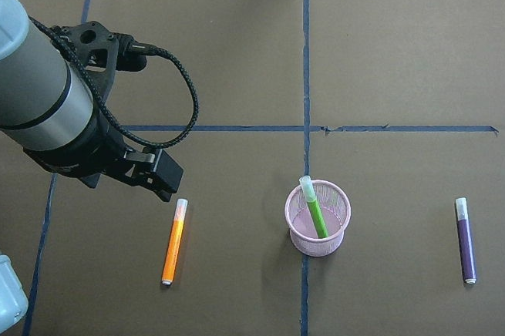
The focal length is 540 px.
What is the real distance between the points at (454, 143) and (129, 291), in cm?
56.1
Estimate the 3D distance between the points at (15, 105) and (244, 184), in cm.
48.6
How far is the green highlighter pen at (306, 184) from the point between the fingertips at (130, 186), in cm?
24.0
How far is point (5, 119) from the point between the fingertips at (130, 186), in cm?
23.3
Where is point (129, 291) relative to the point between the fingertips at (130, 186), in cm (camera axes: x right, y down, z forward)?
-6.2, 15.3, 17.2
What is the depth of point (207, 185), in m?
0.861
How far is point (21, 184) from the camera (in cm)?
85.8
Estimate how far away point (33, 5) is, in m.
0.979
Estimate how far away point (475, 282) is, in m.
0.810
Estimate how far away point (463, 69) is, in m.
0.940
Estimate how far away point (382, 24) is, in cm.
97.6
